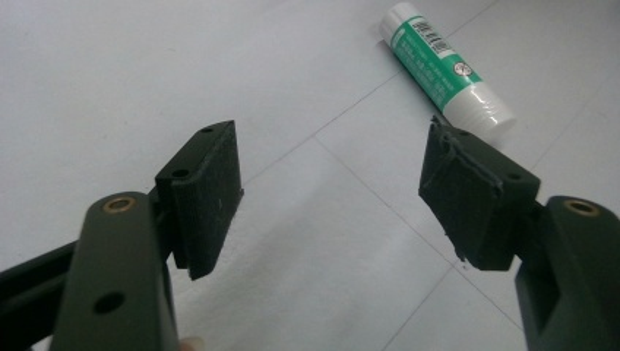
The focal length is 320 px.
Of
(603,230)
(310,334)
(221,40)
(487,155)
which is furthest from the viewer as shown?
(221,40)

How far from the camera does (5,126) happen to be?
0.522 feet

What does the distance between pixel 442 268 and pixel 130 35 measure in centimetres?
22.1

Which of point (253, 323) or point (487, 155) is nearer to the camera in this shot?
point (487, 155)

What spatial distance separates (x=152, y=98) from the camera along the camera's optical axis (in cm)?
17.4

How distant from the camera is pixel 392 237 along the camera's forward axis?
146 mm

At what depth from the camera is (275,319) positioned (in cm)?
12.6

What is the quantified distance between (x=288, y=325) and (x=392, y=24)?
17.3 centimetres

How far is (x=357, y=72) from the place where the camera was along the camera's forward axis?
0.195 meters

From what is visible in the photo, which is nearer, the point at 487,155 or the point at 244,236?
the point at 487,155

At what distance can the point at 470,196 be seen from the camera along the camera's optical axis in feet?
0.275

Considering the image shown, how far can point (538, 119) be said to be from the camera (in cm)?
18.5

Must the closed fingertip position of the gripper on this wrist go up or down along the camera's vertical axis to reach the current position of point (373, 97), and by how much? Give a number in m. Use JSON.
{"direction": "up", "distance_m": 0.041}

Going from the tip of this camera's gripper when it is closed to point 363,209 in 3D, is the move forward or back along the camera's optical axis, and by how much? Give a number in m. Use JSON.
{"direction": "forward", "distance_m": 0.044}

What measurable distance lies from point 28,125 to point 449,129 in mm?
198

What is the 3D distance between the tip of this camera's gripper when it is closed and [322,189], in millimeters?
49

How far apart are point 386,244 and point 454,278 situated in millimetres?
32

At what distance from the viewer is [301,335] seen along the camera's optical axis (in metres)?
0.124

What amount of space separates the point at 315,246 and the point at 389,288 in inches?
1.43

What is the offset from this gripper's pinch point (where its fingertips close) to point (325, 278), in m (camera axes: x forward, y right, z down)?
(0.027, 0.002, 0.048)

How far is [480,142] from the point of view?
3.61 inches

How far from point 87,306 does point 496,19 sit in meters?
0.281

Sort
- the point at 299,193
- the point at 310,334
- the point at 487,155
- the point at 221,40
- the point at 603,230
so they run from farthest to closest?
the point at 221,40 > the point at 299,193 > the point at 310,334 > the point at 487,155 > the point at 603,230

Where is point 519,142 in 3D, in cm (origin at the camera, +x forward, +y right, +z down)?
(17.6, 11.7, -1.9)

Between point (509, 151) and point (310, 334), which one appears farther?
point (509, 151)

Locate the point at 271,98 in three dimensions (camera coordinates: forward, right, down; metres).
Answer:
(0.180, -0.022, -0.044)

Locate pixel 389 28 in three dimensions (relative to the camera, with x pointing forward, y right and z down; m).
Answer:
(0.192, 0.048, -0.089)
